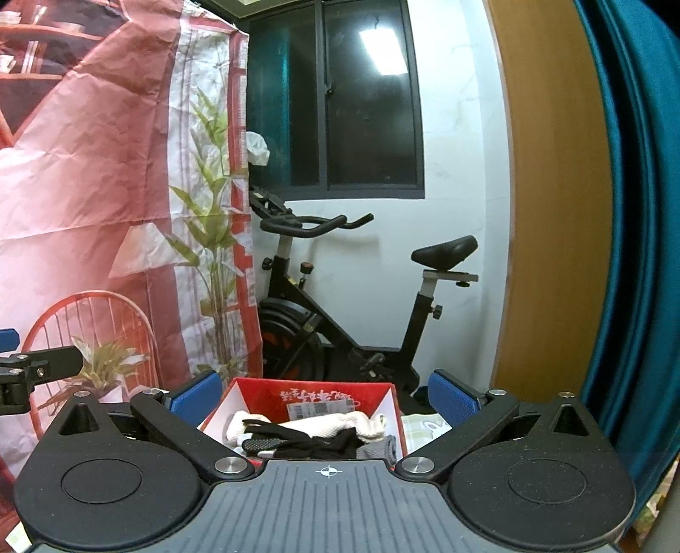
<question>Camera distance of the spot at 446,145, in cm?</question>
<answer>117.7</answer>
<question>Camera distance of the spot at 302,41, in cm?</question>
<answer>137.1</answer>
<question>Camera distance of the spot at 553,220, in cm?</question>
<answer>60.6</answer>
